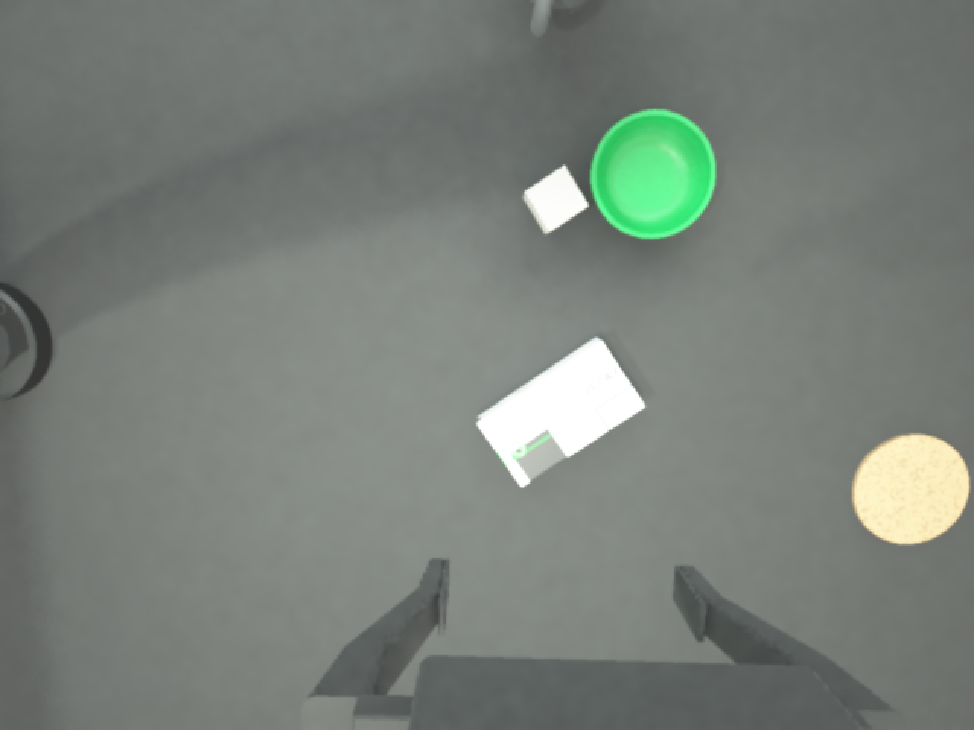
Question: Looking at the fingertips, which is closer: the box located at (559,411) or the bowl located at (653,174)? Tell me briefly.
Answer: It's the box.

Question: To aim at the spot at (329,595), where should the TCP go, across and up or down? Answer in a sentence.
Answer: Move 14.5 centimeters left and 16.7 centimeters down to align with the spot at (329,595).

Question: Does the coaster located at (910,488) lie left or right of the jaws? Tell me briefly.
Answer: From what I can see, right.

